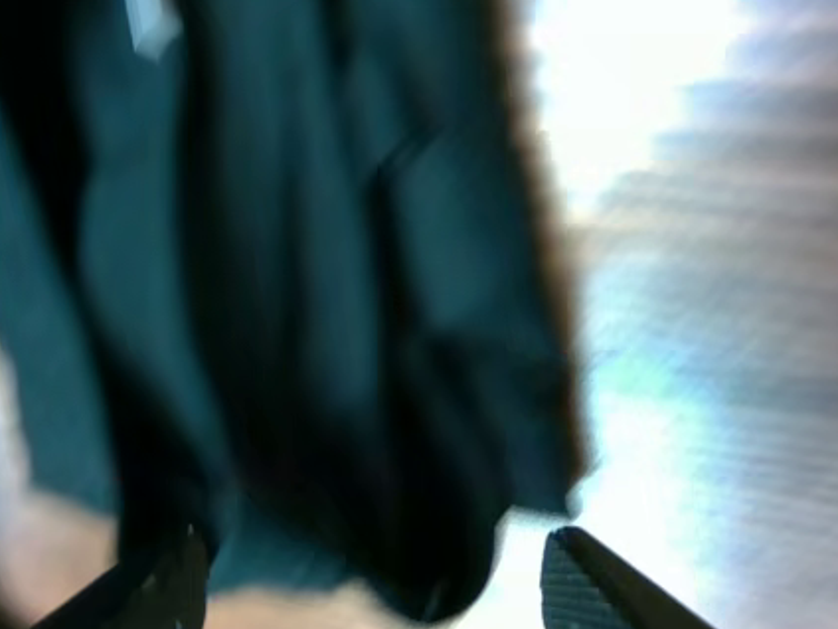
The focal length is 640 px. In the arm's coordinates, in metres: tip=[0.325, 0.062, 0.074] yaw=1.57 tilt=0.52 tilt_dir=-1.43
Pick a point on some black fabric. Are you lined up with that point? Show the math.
Black fabric: at (230, 216)
Spot straight below the gripper: (535, 331)
Error right in the image ~ -0.092 m
Error up in the image ~ 0.014 m
Image right, in the arm's axes = (cos(yaw), sin(yaw)) = (cos(1.57), sin(1.57)) = (0.001, 1.000)
Image up, in the arm's axes = (-sin(yaw), cos(yaw)) = (-1.000, 0.001)
Move = error right * image right + error up * image up = -0.092 * (0.001, 1.000) + 0.014 * (-1.000, 0.001) = (-0.014, -0.092) m
Goal = tip + move = (0.325, 0.062) + (-0.014, -0.092) = (0.311, -0.030) m
Length of the move = sqrt((-0.014)**2 + (-0.092)**2) = 0.093 m
Lined up (within 0.02 m)? 0.093 >= 0.02, so no
